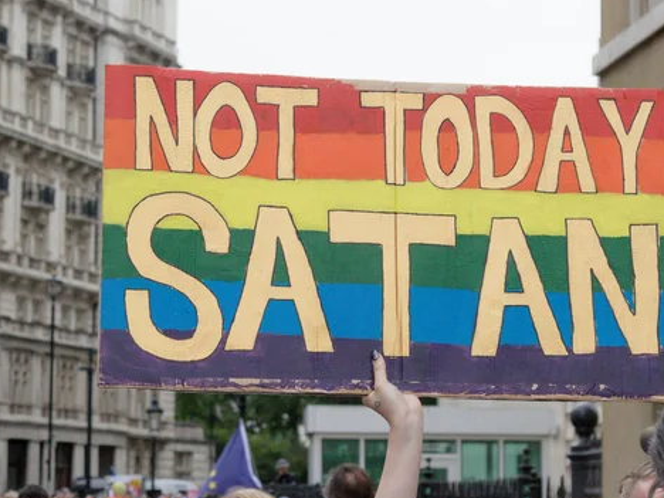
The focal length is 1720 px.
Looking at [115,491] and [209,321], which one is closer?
[209,321]

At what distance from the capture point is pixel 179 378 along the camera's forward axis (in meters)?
4.58

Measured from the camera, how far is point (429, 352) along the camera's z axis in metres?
4.77

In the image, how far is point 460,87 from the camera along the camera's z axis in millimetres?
4982

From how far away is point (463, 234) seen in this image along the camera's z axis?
4.84 m

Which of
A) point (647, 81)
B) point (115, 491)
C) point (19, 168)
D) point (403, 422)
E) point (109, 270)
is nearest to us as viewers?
point (403, 422)

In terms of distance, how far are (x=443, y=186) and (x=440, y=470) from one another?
33764 mm

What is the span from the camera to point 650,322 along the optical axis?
16.3 feet

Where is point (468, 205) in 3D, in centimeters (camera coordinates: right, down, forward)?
(39, -12, 488)

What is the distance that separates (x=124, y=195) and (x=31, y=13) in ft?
242

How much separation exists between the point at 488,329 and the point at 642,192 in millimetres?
636

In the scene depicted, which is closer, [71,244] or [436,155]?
[436,155]

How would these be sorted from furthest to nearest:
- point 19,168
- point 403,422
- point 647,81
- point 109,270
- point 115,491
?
point 19,168, point 115,491, point 647,81, point 109,270, point 403,422

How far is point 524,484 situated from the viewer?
14.2 m

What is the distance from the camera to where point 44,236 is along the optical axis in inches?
3040

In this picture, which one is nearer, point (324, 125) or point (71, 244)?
point (324, 125)

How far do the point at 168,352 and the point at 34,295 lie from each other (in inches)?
2834

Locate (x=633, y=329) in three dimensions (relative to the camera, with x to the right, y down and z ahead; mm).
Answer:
(861, 231, 4908)

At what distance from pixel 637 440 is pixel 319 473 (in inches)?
1053

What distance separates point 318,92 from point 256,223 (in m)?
0.45

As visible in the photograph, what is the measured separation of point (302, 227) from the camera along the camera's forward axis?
4.80 meters

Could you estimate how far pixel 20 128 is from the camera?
74742 mm

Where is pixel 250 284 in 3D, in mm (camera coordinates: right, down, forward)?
(-223, 97, 4709)
